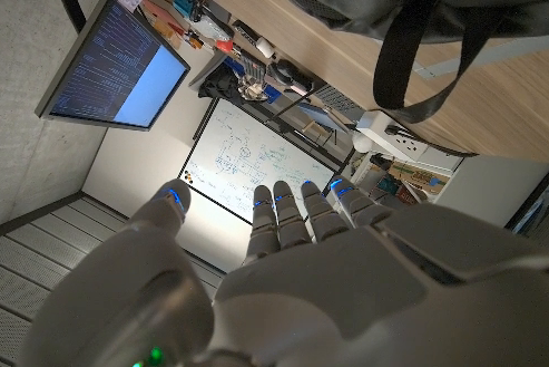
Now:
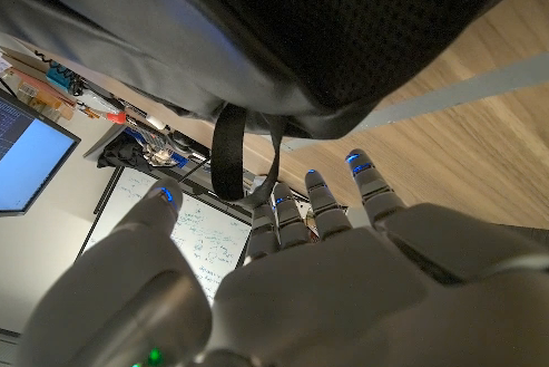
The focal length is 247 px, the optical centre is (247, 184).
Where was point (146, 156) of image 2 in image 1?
[240, 89]
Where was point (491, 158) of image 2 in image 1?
out of view
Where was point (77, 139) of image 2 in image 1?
[187, 68]
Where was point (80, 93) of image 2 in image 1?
[199, 18]
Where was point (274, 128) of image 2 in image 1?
[476, 26]
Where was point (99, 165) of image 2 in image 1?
[200, 95]
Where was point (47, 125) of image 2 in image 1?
[168, 52]
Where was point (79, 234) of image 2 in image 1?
[180, 158]
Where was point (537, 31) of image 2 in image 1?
out of view
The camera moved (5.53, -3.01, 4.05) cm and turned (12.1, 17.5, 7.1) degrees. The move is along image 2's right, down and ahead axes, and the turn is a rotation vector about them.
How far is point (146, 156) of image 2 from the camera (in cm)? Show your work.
Same point in image 1: (240, 89)
Lens distortion: small, but non-square pixels can throw off triangulation
Depth by eye ≈ 168.0 cm
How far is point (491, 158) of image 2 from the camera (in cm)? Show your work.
Same point in image 1: out of view, so can't triangulate
Depth by eye ≈ 19.4 cm
